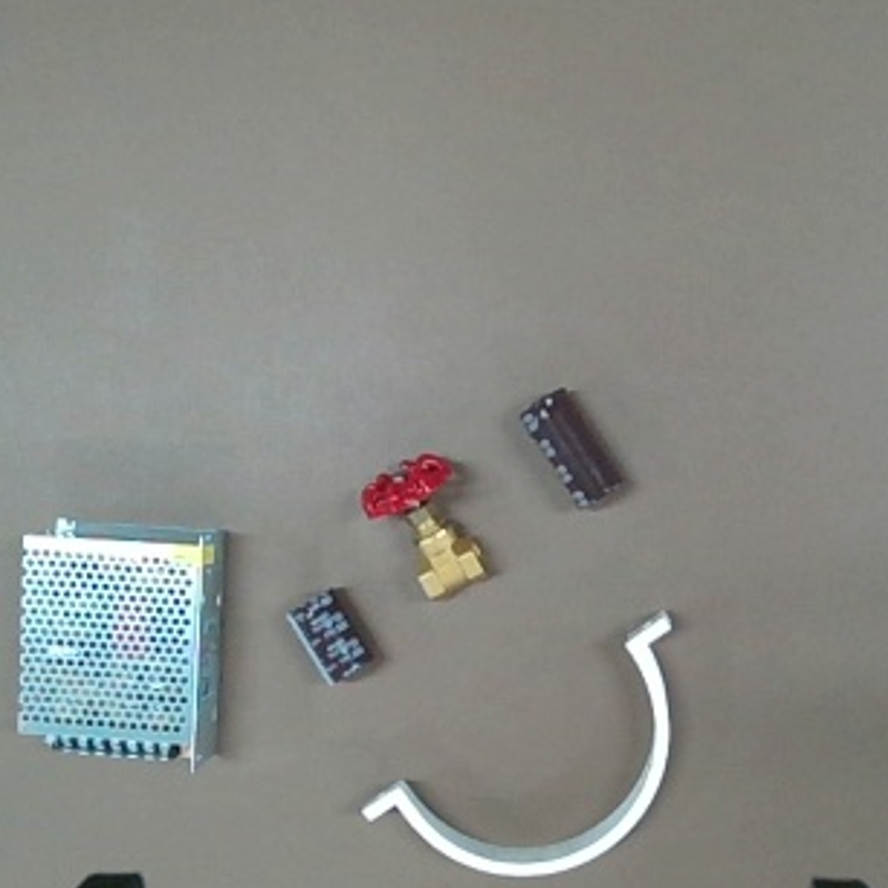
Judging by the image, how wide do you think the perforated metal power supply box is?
about 4.1 inches
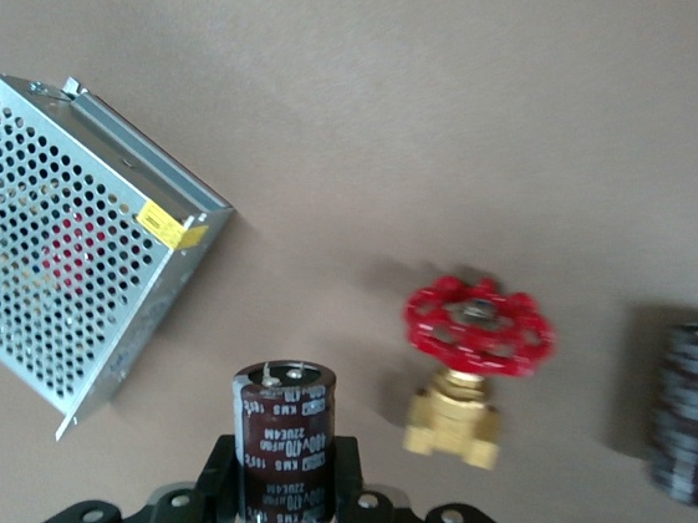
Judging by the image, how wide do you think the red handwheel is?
about 2.0 inches
